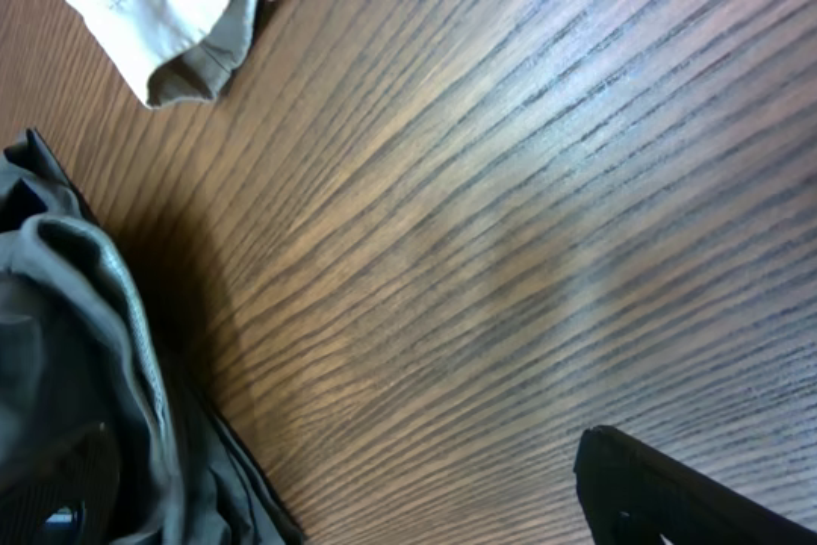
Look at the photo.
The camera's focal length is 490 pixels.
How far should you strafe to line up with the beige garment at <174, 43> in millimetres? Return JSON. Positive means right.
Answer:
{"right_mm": -57}
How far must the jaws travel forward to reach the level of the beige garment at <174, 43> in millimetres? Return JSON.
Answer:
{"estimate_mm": 103}
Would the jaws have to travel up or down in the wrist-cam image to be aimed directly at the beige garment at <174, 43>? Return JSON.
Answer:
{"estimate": "up"}
